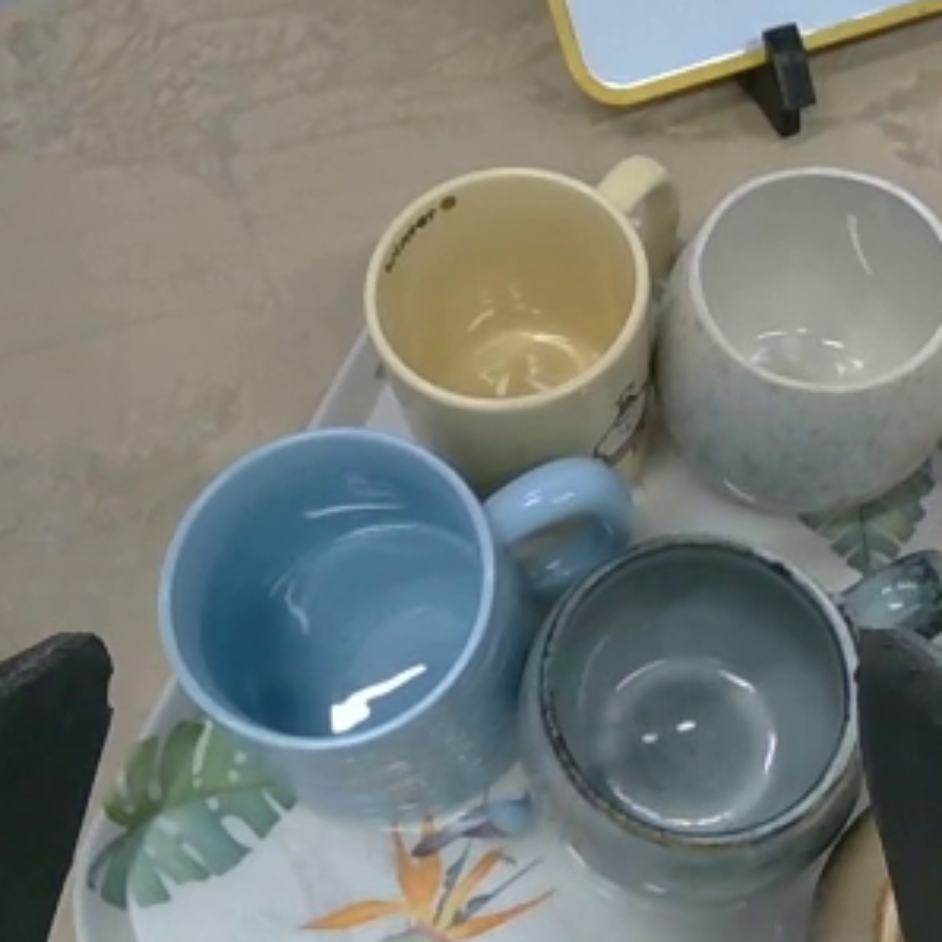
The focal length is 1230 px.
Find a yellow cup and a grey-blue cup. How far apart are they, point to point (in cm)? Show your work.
Yellow cup: at (507, 301), depth ≈ 39.9 cm
Grey-blue cup: at (690, 681), depth ≈ 37.6 cm
Gap in the image plane ≈ 13.2 cm
Depth gap = 39.9 - 37.6 = 2.3 cm
Total distance = √(gap in the image plane² + depth gap²) = √(13.2² + 2.3²) = 13.4 cm
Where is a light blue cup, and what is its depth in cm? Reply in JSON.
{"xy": [352, 602], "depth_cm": 39.8}
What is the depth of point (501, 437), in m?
0.35
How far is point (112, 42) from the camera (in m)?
0.53
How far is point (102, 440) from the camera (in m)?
0.45
